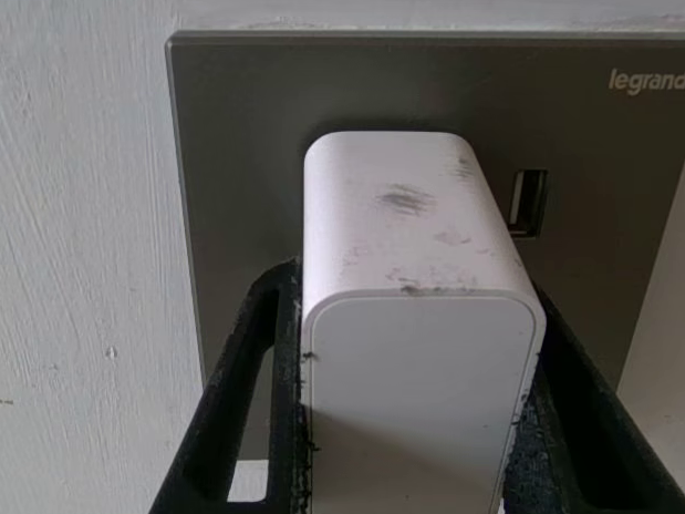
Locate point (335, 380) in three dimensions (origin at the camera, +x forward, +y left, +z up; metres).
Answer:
(0.094, 0.001, -0.016)

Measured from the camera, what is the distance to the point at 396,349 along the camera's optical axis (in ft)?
0.300

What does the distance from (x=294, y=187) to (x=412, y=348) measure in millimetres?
46

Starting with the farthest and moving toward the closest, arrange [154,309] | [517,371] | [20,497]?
1. [20,497]
2. [154,309]
3. [517,371]

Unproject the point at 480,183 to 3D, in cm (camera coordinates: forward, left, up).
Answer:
(11.3, -2.1, 1.1)

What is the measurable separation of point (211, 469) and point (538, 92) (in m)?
0.079

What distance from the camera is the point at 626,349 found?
14.7 centimetres

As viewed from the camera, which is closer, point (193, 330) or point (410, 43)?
point (410, 43)

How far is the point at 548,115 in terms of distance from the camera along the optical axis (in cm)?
12.3

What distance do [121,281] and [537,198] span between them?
0.081m

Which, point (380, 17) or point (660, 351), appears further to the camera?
point (660, 351)

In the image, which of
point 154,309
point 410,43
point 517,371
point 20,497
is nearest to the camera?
point 517,371

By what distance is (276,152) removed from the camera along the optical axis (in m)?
0.124

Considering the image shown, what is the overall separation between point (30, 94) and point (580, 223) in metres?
0.099

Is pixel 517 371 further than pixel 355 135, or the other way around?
pixel 355 135

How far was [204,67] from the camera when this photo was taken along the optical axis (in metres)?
0.117

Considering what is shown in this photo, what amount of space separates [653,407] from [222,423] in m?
0.113

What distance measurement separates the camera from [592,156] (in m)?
0.127

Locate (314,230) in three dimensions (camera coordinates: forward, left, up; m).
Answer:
(0.103, 0.004, 0.003)

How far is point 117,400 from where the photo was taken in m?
0.157

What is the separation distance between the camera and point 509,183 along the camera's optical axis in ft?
0.420

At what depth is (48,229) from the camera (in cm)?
13.7
